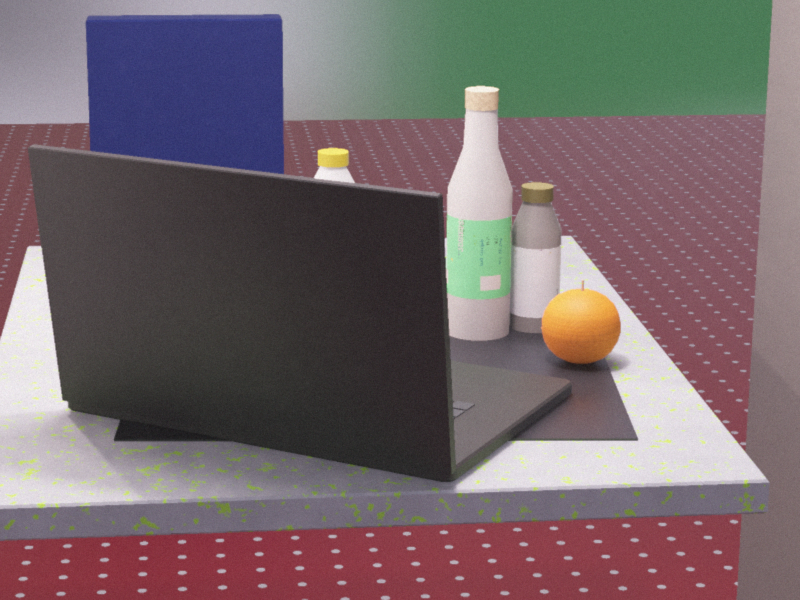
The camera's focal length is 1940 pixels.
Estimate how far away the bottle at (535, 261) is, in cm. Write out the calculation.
Actual size ≈ 14.1 cm
Edges: (534, 332), (537, 183)
Size in pixels = √((537 - 534)² + (332 - 183)²) = 149 px
Distance = focal length · actual size / size in pixels = 1940 · 14.1 / 149 = 183.6 cm
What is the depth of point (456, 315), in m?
1.81
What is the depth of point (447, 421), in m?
1.43
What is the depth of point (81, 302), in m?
1.56
